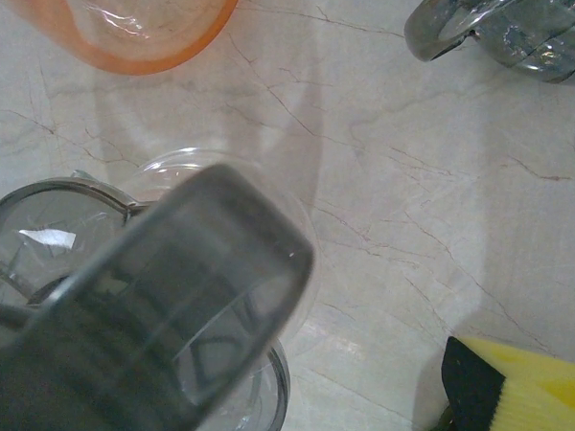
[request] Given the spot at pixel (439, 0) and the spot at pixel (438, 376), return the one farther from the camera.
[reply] the spot at pixel (438, 376)
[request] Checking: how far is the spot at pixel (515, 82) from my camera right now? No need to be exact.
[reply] around 0.17 m
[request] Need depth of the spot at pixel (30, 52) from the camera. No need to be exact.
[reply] around 0.18 m
